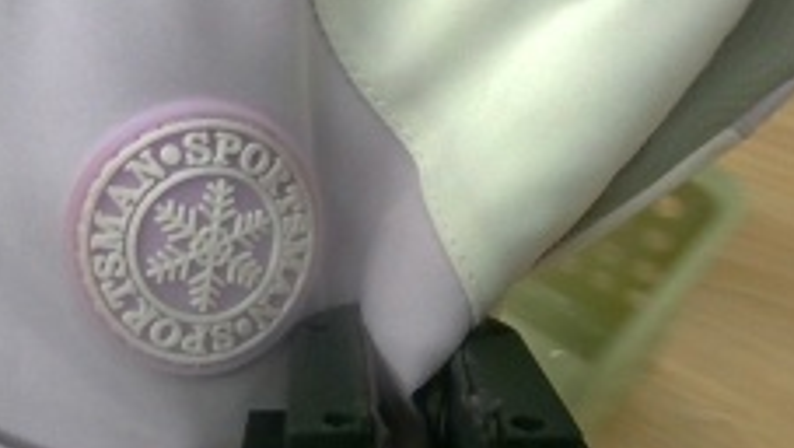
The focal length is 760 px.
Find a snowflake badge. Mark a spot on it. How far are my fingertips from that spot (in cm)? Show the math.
Where the fingertips would meet: pixel (384, 383), depth ≈ 11.2 cm
Snowflake badge: pixel (190, 243), depth ≈ 8.6 cm
Ahead = object depth - fingertip depth = 8.6 - 11.2 = -2.6 cm
Right of the fingertips ≈ -2.4 cm
Down from the fingertips ≈ -1.7 cm
Total distance = sqrt(ahead^2 + right^2 + down^2) = sqrt((-2.6)^2 + (-2.4)^2 + (-1.7)^2) = 3.9 cm
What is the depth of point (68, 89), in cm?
8.0
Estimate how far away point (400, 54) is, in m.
0.089
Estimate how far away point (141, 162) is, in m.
0.082
